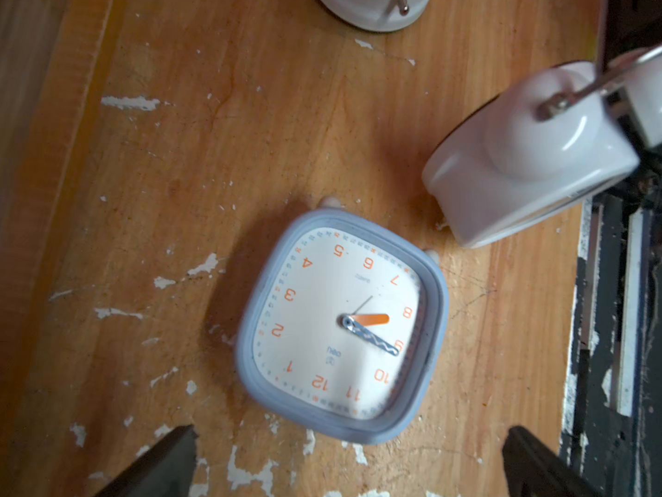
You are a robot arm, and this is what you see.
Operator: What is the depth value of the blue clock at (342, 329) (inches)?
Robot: 6.2 inches
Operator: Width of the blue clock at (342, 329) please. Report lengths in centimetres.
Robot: 9.5 centimetres
